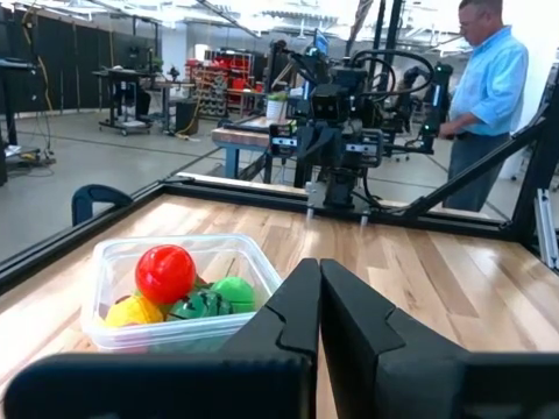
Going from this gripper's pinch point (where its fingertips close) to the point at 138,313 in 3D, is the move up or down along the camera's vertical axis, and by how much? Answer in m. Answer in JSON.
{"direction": "down", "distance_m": 0.065}

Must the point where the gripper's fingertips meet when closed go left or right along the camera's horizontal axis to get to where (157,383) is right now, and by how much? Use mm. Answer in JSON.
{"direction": "left", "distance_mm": 25}

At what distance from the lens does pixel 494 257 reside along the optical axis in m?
0.62

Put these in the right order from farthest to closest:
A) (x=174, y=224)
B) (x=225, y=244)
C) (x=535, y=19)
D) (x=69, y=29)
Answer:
1. (x=69, y=29)
2. (x=535, y=19)
3. (x=174, y=224)
4. (x=225, y=244)

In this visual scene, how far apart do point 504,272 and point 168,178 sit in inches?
26.27

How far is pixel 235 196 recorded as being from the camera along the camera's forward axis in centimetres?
77.0

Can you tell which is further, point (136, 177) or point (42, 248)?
point (136, 177)

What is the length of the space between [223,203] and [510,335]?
0.54 meters

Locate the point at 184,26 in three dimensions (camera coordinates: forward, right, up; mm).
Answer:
(4691, -1171, 2266)

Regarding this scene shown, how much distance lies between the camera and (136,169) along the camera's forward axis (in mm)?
3935

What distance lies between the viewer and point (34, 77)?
4268 mm

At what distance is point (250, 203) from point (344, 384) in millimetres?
693

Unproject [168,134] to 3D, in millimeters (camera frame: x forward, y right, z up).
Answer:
(5360, -1563, 1056)

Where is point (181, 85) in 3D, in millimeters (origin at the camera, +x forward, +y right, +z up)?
(4773, -1233, 1555)

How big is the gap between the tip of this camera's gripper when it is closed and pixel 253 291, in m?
0.27

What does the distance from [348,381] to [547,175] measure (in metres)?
0.76

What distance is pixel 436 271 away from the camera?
554 millimetres

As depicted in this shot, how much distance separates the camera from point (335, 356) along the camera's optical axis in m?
0.08

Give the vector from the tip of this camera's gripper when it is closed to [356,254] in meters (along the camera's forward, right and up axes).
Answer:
(0.479, 0.108, -0.050)

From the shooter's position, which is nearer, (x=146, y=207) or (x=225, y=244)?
(x=225, y=244)

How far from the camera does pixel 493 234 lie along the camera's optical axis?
0.71 metres

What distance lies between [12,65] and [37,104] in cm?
81.2

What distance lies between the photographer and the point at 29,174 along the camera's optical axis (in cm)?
356.7

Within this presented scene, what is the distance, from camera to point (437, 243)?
0.66 meters

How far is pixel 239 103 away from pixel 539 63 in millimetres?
3225

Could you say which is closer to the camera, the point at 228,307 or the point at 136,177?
the point at 228,307

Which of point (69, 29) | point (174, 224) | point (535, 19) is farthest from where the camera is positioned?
point (69, 29)
